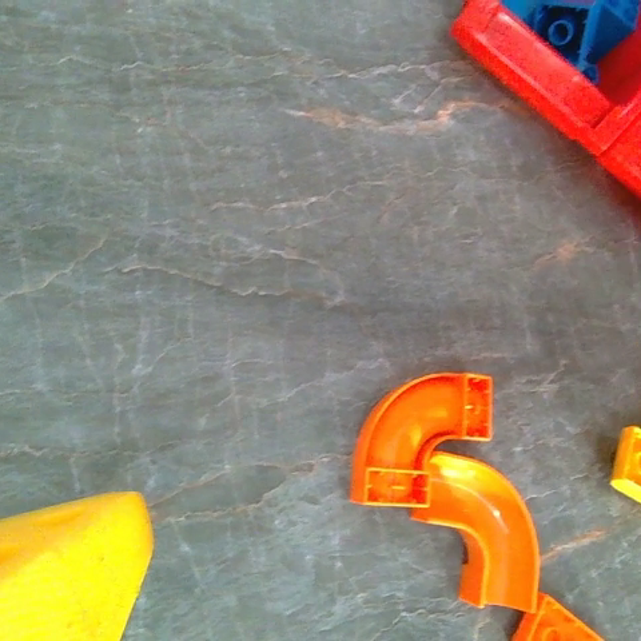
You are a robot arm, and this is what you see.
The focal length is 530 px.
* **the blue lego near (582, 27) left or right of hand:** right
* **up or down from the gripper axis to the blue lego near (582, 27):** up
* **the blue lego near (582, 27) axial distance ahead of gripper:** 11.5 inches
